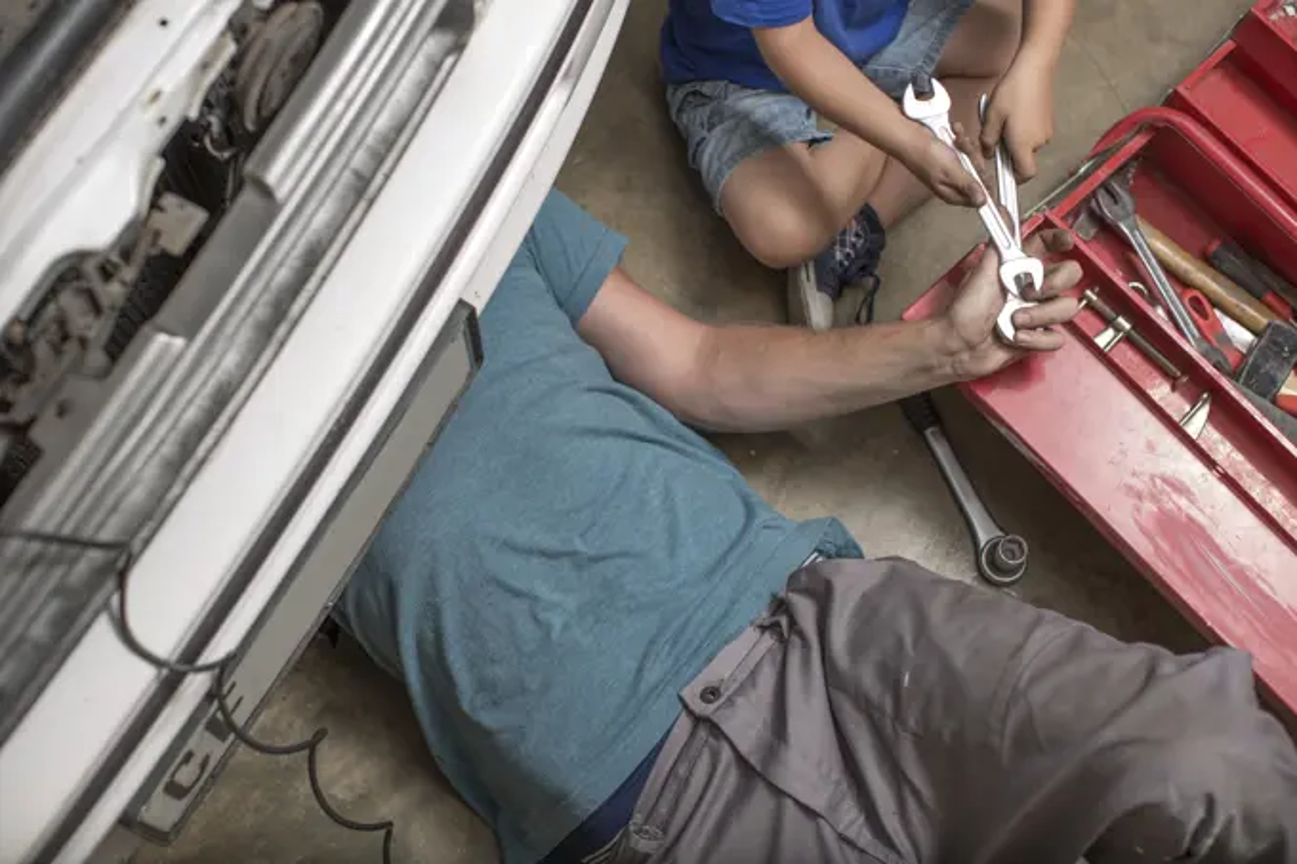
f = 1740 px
Give the 3D distance separating the sneaker seen at <840, 277> and the wrench seen at <1000, 233>. Reply in plain English.

About 0.9 ft apart.

Along the viewing direction, how far away is the wrench seen at <1000, 233>? Reply in plain English.

5.1 ft from the camera.

Work out how far the sneaker seen at <840, 277> is from the camera's viewpoint. Reply in plain English.

It's roughly 5.9 ft from the lens.

Work out how far pixel <433, 241> is from pixel <939, 48>. Reply in plain English.

Somewhere around 2.6 ft.

What is the distance between pixel <1019, 94> and pixel <1082, 462>, measured point to point? Reply in plain English.

It's about 1.1 ft.

Compute the depth of pixel <1019, 94> in camera coordinates. Reply in plain English.

The camera is 5.2 ft from pixel <1019, 94>.

What's the range from the camera to pixel <433, 241>? Reply in plain English.

That's 3.9 ft.

How far from the camera would you say pixel <939, 48> is? Reply in plain English.

I'd estimate 5.9 ft.

